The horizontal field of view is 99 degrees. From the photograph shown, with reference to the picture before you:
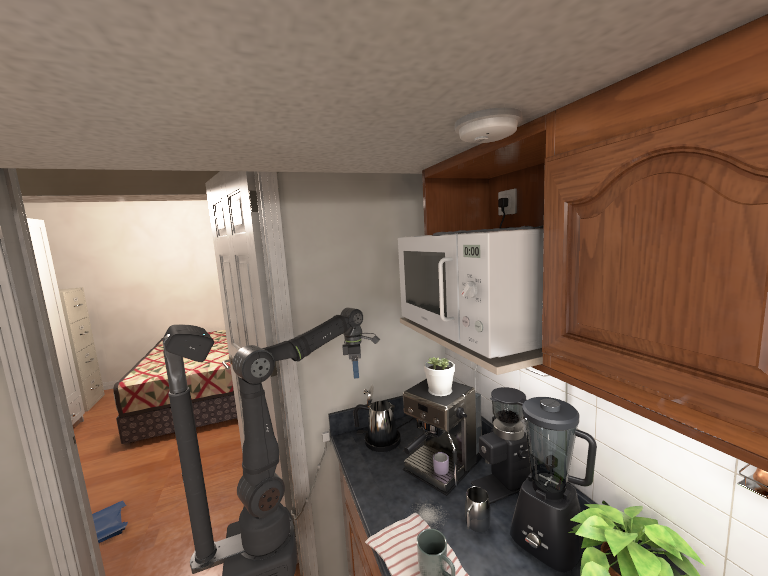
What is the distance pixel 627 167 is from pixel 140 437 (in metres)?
3.765

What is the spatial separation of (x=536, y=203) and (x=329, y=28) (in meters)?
0.879

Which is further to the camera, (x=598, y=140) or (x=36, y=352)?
(x=36, y=352)

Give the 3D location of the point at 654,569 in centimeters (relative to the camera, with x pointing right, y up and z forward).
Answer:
(55.3, -57.5, 67.0)

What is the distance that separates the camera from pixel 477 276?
28.07 inches

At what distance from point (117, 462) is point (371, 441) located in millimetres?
2529

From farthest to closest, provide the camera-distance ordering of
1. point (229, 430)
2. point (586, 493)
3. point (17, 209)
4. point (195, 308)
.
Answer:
point (195, 308)
point (229, 430)
point (17, 209)
point (586, 493)

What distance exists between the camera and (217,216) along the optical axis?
1875 millimetres

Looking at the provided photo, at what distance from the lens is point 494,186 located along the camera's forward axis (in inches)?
47.80

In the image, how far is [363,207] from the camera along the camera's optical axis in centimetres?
145.2

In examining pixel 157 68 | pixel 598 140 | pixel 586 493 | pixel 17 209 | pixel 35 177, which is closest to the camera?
pixel 157 68

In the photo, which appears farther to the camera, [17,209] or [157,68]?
[17,209]

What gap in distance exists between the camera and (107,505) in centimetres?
218.6

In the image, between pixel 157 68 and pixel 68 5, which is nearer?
pixel 68 5

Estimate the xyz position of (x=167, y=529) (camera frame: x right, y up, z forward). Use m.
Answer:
(-1.301, -1.451, 1.970)

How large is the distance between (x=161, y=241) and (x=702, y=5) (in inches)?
191.48

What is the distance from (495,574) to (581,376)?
0.622m

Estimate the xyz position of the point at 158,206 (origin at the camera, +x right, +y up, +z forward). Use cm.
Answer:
(-276.9, 100.1, 402.5)

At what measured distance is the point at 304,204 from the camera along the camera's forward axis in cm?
136.1

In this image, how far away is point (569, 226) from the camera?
0.622m

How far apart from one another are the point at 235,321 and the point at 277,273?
2.416ft

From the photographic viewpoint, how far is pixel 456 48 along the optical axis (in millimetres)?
406

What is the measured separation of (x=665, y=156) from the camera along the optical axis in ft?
1.542
